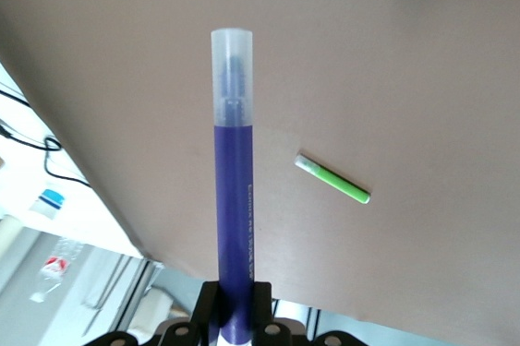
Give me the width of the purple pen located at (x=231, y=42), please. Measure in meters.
0.014 m
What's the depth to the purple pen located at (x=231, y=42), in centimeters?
12.9 cm
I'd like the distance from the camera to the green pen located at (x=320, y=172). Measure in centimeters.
51.1 cm
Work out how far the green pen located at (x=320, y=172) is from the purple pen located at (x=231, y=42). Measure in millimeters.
397 mm
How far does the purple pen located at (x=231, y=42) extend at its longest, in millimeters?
129 mm
